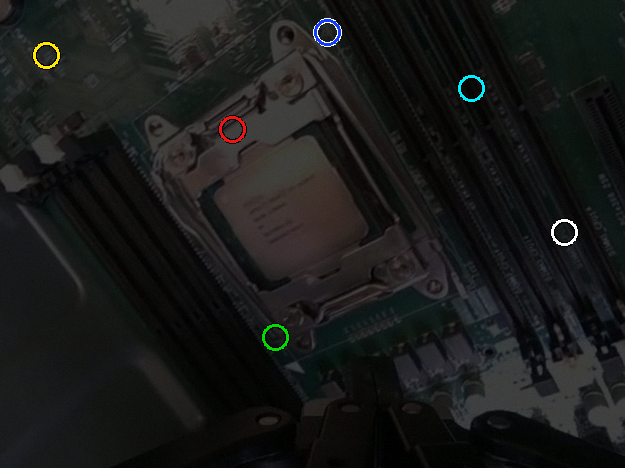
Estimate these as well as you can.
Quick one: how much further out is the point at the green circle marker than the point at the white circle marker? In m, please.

0.045 m.

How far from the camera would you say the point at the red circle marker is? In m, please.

0.163 m.

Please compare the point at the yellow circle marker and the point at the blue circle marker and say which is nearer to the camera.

The point at the blue circle marker.

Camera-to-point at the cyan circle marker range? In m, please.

0.143 m.

